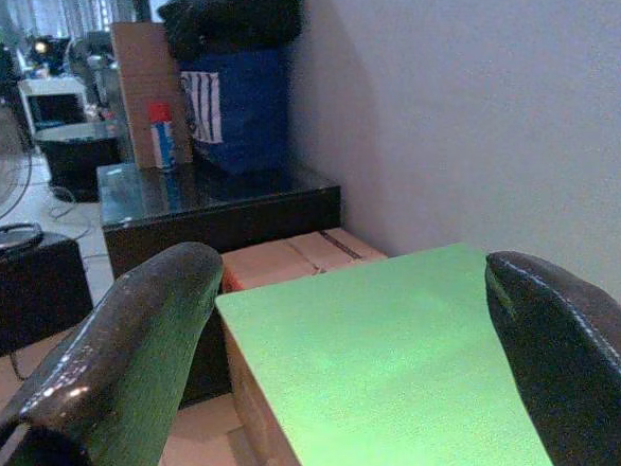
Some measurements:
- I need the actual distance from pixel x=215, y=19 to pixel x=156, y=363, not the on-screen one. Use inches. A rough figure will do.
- Looks like 40 in.
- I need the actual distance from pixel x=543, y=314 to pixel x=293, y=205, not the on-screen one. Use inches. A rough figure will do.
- Looks like 35 in.
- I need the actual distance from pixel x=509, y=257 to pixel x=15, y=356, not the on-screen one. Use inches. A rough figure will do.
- Looks like 58 in.
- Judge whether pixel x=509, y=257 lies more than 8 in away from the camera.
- no
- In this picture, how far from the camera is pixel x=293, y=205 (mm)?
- Estimated at 950 mm.
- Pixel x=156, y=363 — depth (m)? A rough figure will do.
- Roughly 0.07 m.
